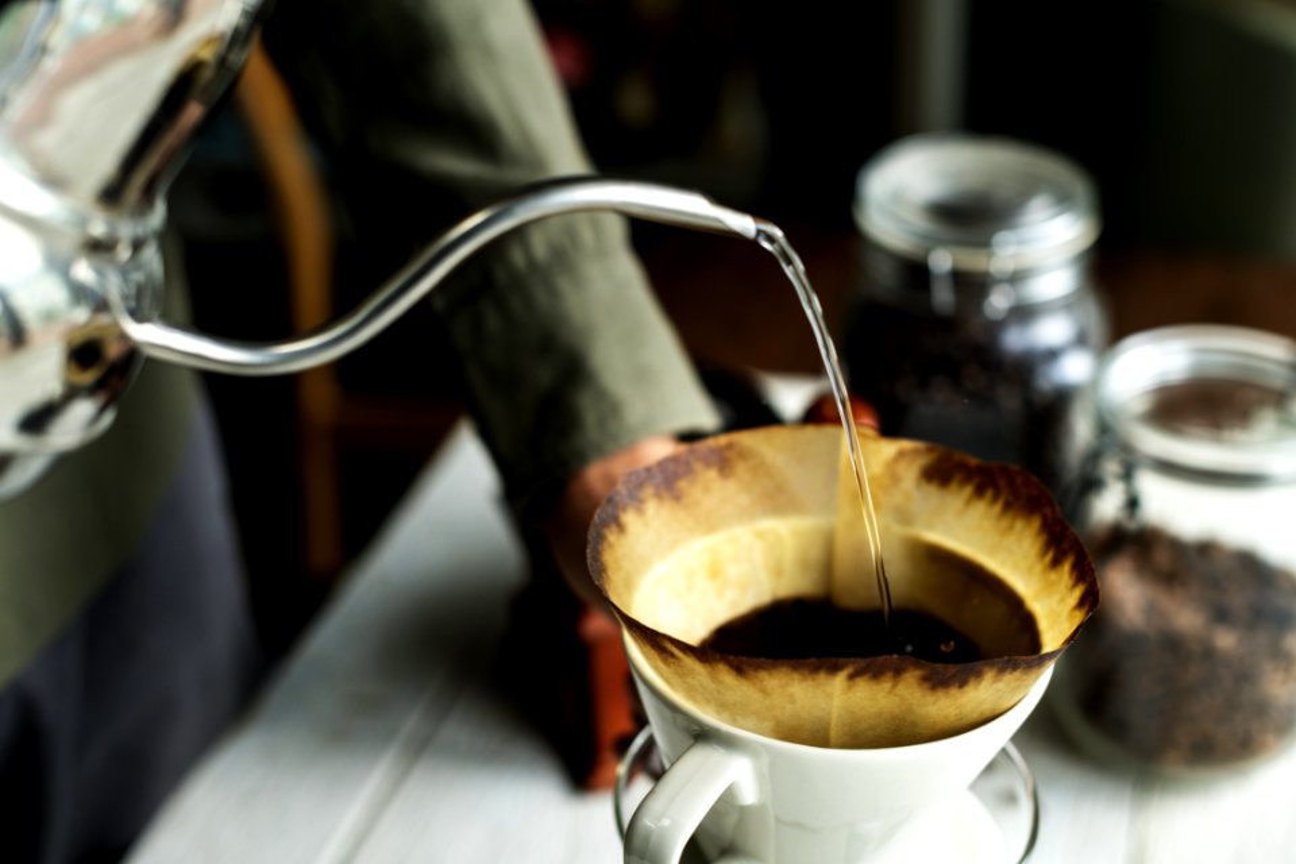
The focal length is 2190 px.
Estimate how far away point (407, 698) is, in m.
0.796
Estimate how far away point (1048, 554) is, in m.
0.541
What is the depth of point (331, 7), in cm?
76.1
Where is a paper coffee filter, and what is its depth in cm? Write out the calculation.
Pixel: (789, 551)
Edge pixels: (590, 555), (1096, 604)
Apparent span = √((1096 − 590)² + (604 − 555)²) = 508 px
Actual span ≈ 13.0 cm
Depth = focal length × actual span ÷ apparent span = 2190 × 13.0 ÷ 508 = 56.0 cm
